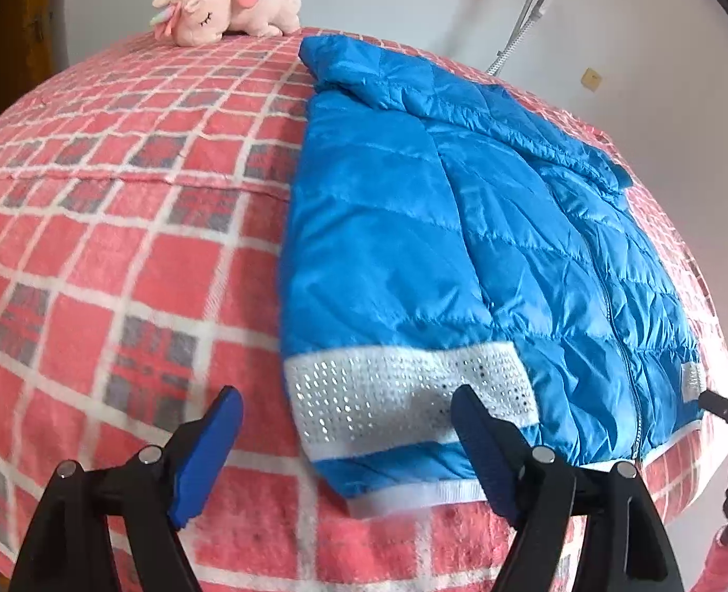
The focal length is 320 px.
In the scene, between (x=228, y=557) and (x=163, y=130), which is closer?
(x=228, y=557)

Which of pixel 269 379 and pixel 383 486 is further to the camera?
pixel 269 379

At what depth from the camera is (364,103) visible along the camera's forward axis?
250mm

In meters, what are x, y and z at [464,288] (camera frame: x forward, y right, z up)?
(0.153, 0.049, 0.004)

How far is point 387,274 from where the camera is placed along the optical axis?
139 millimetres

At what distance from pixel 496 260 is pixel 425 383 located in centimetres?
9.6

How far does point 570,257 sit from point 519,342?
104 millimetres

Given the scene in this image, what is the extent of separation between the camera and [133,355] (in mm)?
111

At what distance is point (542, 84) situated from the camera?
3.160 ft

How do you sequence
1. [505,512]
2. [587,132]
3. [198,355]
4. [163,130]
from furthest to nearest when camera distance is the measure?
[587,132]
[163,130]
[198,355]
[505,512]

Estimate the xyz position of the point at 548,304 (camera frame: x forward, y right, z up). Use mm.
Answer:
(170, 110, -4)

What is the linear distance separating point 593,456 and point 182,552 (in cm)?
17.8

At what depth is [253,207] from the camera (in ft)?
0.571

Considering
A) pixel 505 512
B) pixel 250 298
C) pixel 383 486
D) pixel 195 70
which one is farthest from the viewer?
pixel 195 70

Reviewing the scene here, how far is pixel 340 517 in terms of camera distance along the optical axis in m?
0.101

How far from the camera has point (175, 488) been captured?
0.058 m

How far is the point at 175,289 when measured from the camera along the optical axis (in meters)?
0.134

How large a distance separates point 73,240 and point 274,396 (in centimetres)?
15.4

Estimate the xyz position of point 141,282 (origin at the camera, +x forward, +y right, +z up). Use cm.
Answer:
(13.0, -10.8, 0.8)

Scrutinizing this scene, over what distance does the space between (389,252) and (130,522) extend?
5.46 inches

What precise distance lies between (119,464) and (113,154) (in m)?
0.221

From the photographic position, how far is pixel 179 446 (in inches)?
2.79

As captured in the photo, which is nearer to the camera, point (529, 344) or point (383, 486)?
point (383, 486)
